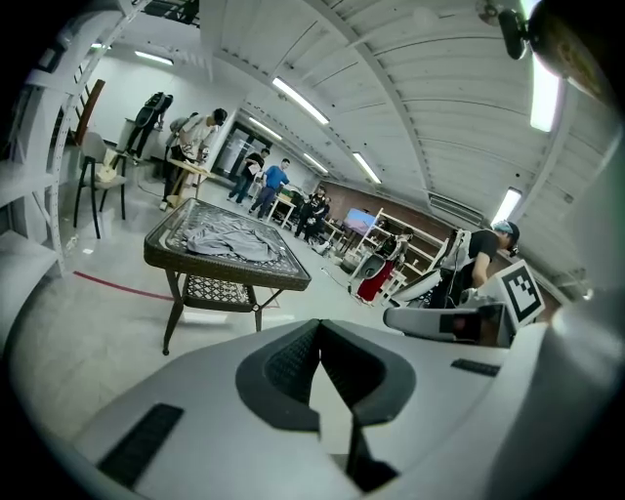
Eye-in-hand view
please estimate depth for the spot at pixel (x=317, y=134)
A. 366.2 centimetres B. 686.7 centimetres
A
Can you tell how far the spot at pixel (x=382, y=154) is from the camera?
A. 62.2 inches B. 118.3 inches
B
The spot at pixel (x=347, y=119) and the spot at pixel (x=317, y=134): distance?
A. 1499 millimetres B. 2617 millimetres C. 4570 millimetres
A
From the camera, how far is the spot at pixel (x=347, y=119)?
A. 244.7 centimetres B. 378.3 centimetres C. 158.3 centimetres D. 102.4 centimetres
A
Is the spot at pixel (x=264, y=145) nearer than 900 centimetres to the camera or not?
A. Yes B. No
A
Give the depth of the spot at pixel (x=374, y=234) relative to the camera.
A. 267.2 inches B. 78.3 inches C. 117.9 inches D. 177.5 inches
D
